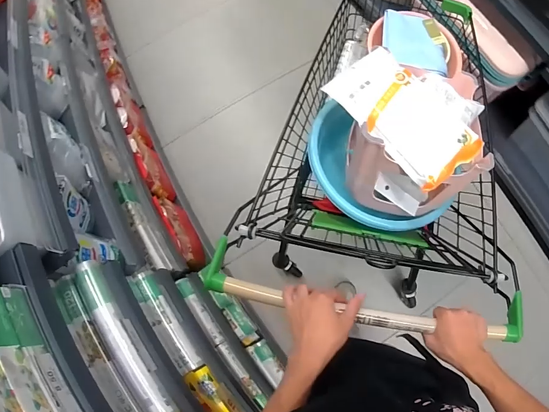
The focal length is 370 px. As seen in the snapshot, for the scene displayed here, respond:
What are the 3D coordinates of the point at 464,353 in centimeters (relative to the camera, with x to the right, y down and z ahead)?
(26.7, 22.7, 46.8)

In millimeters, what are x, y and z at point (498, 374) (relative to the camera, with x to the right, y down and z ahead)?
(302, 255, 423)

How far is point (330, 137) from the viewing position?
3.000ft

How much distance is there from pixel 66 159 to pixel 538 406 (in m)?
0.987

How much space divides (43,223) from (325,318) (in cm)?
45.1

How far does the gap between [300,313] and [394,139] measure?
0.342 m

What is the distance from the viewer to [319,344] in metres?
0.475

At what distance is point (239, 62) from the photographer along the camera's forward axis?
1870 millimetres

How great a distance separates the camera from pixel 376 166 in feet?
2.215

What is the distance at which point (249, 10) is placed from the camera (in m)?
1.904

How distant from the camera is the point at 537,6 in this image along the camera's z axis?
816 mm

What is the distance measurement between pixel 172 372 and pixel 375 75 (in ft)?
2.224

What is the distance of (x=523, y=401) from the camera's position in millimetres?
382

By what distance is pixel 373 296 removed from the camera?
1466 millimetres

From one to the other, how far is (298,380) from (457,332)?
24.7 cm

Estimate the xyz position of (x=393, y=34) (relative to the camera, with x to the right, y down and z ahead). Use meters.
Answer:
(0.290, -0.432, 0.836)

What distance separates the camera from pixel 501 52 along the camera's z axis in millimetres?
988

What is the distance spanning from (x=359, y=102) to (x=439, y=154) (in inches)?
7.04
